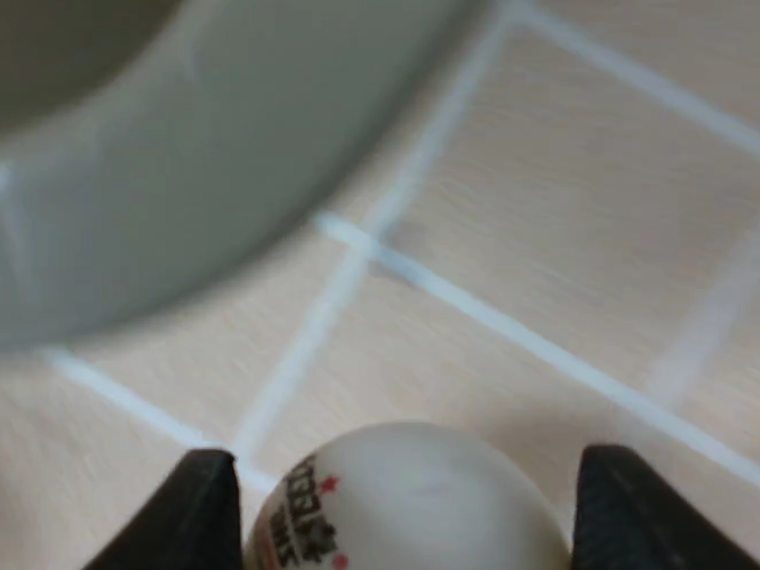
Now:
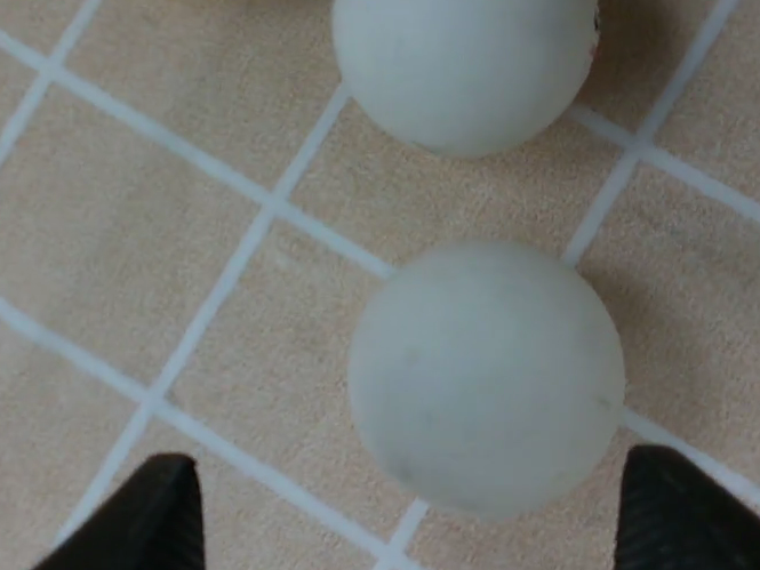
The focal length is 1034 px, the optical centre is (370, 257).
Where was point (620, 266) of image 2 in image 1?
out of view
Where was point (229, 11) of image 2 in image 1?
out of view
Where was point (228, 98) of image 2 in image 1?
out of view
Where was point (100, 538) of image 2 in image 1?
on the gripper
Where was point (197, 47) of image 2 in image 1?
out of view
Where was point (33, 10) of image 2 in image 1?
out of view
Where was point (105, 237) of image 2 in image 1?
out of view
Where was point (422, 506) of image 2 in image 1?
out of view
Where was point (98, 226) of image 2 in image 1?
out of view
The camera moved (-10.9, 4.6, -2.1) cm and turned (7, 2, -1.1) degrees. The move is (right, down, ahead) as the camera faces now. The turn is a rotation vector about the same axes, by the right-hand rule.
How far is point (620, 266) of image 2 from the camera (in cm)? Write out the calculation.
Match in image 1: out of view, so can't triangulate
Depth ~ 17.1 cm
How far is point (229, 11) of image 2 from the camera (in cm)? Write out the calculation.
Match in image 1: out of view, so can't triangulate
Depth ~ 18.2 cm
